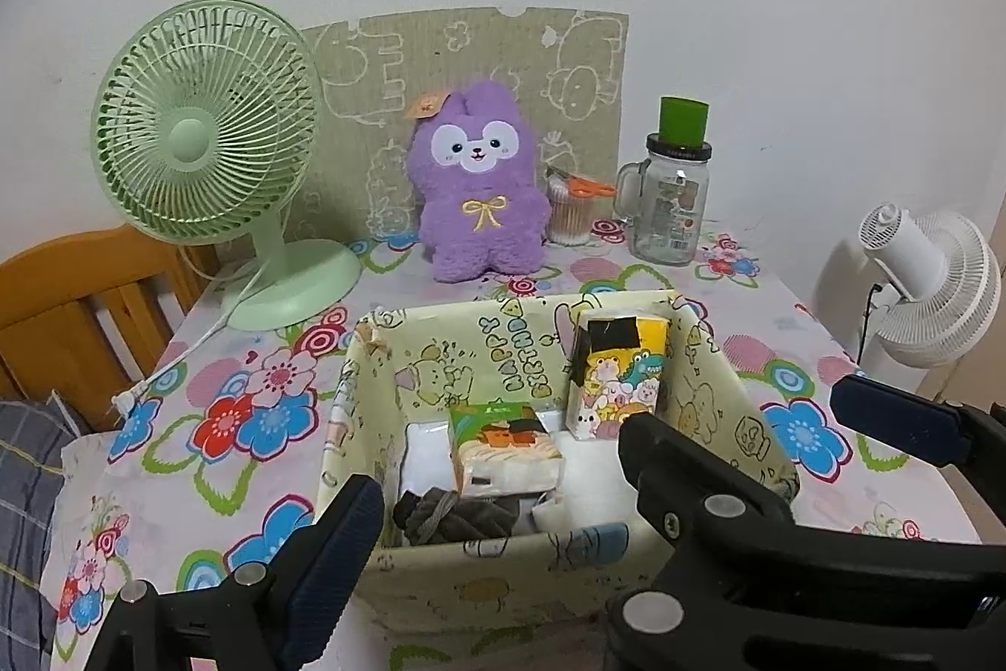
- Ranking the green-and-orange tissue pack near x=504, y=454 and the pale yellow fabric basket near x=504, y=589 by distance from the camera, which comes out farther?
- Looks like the green-and-orange tissue pack.
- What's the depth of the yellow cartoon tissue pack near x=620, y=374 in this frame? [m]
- That's 0.257 m.
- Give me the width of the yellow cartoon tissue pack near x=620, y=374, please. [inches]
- Something like 2.1 in.
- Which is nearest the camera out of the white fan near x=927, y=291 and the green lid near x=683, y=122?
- That would be the green lid.
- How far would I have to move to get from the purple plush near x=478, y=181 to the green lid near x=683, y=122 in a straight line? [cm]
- approx 21.8 cm
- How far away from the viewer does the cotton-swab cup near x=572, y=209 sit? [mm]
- The depth is 501 mm.
